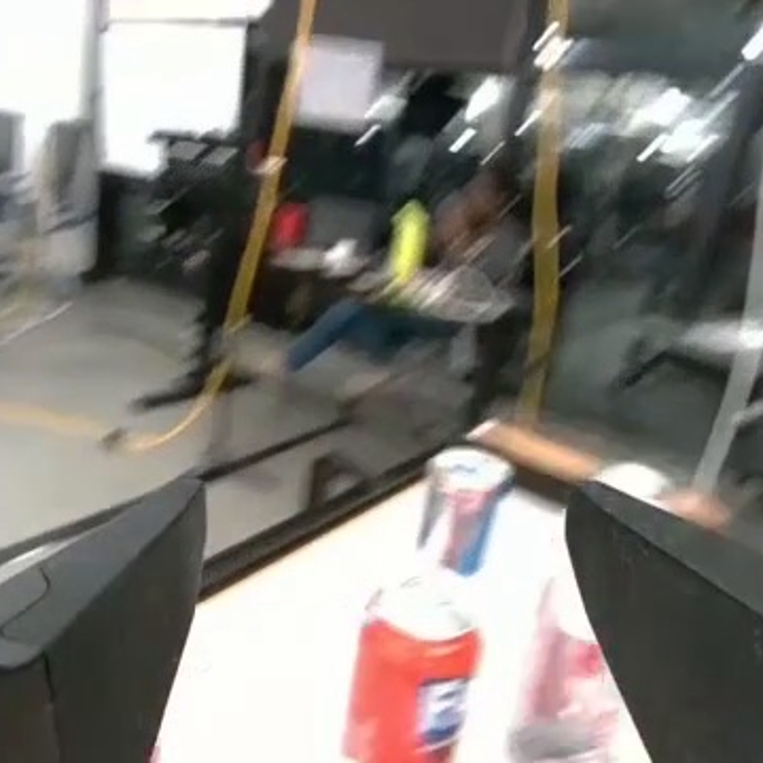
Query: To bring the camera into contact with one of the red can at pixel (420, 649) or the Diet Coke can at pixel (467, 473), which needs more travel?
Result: The Diet Coke can.
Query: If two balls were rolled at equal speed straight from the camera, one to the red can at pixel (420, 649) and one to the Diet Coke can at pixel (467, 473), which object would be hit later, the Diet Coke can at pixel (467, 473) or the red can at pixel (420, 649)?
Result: The Diet Coke can.
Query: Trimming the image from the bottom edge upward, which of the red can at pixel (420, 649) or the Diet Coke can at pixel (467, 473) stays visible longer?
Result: The Diet Coke can.
